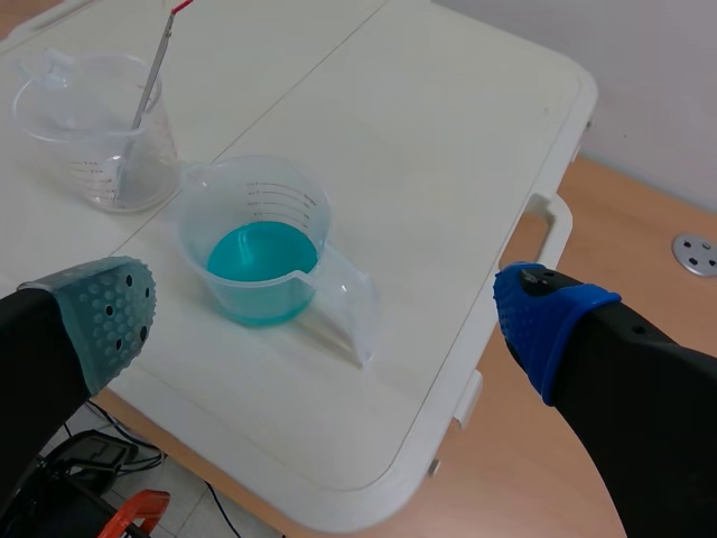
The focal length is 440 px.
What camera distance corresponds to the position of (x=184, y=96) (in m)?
0.423

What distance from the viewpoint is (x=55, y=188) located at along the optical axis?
35.7cm

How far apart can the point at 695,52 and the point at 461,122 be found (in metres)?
0.355

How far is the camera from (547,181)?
41.7cm

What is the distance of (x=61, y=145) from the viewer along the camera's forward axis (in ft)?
0.937

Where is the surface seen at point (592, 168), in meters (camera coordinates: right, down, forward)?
(0.375, -0.161, 0.717)

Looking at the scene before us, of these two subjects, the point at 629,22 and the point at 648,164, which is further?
the point at 648,164

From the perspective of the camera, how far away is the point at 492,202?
398 millimetres

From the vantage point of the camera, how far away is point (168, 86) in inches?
16.86

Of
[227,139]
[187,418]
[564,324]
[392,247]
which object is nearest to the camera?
[564,324]

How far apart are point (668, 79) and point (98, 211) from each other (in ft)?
2.281

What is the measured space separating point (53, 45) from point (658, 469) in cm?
57.6

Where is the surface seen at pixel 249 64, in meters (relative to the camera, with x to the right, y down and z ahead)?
(-0.121, -0.211, 0.455)

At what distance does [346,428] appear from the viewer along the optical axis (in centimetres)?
28.9

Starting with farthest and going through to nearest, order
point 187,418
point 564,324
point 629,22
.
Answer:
point 629,22 → point 187,418 → point 564,324

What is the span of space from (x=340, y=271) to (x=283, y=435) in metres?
0.116

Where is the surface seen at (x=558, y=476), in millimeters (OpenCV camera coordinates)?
(199, 217, 447)

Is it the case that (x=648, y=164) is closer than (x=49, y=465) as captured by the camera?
No

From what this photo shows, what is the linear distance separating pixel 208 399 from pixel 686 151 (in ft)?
2.369

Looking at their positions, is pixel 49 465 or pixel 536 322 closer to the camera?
pixel 536 322

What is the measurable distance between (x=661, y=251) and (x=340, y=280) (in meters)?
0.605

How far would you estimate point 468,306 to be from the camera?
1.129ft

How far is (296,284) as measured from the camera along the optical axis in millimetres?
269
